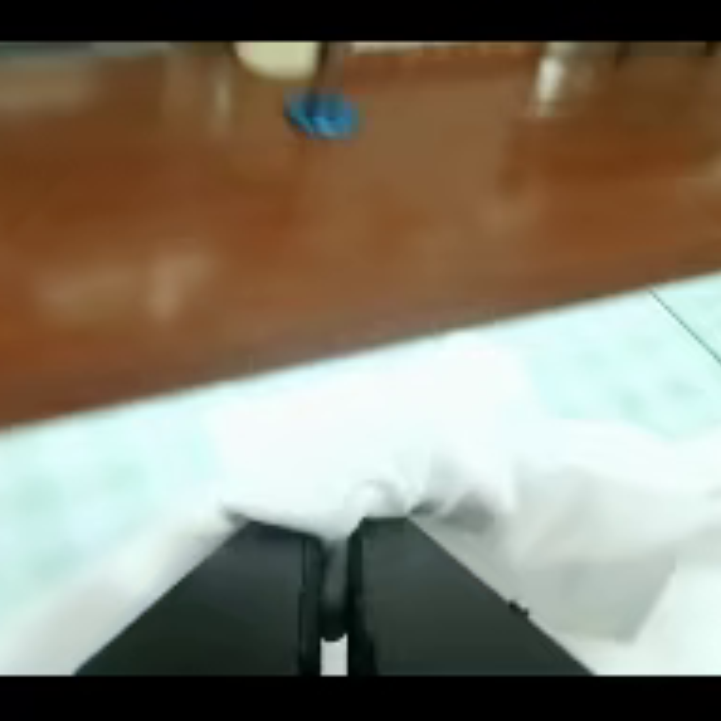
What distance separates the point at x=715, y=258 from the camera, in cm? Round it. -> Approximately 119 cm.
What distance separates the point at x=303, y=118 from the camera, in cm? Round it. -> Approximately 123 cm.
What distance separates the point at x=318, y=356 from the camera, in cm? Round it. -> Approximately 92 cm.
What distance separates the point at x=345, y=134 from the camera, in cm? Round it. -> Approximately 123 cm.
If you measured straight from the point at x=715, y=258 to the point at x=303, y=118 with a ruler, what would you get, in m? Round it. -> Approximately 0.57 m.
